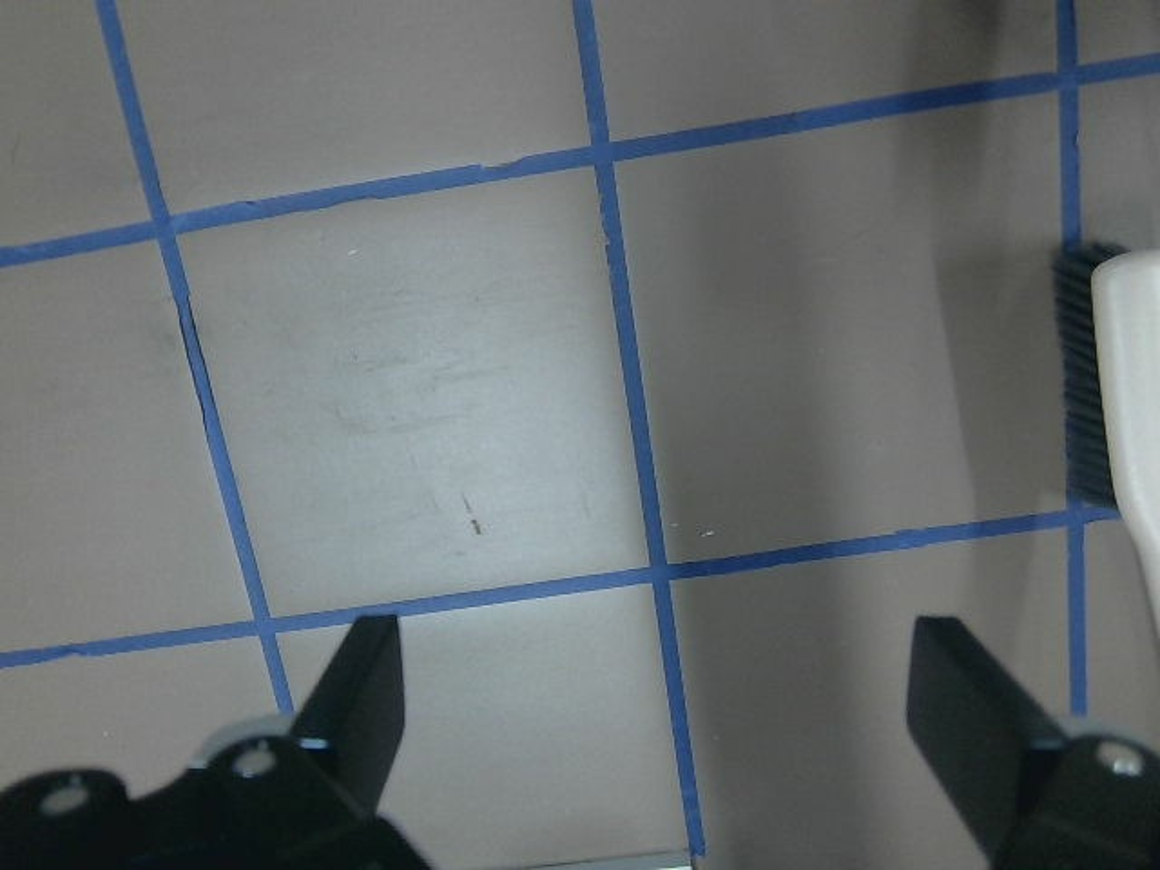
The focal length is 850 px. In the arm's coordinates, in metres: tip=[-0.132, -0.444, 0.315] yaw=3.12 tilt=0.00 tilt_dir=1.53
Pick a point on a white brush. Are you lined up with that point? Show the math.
White brush: pixel (1124, 397)
Where the gripper would land: (628, 381)
Gap right in the image ≈ 0.244 m
Gap up in the image ≈ -0.005 m
Image right, in the arm's axes = (cos(yaw), sin(yaw)) = (cos(3.12), sin(3.12)) = (-1.000, 0.022)
Image up, in the arm's axes = (-sin(yaw), cos(yaw)) = (-0.022, -1.000)
Move = gap right × image right + gap up × image up = 0.244 × (-1.000, 0.022) + (-0.005) × (-0.022, -1.000) = (-0.244, 0.010) m
Goal = tip + move = (-0.132, -0.444) + (-0.244, 0.010) = (-0.376, -0.434) m
Length of the move = √((-0.244)² + 0.010²) = 0.244 m
Lined up (within 0.02 m)? 0.244 ≥ 0.02, so no
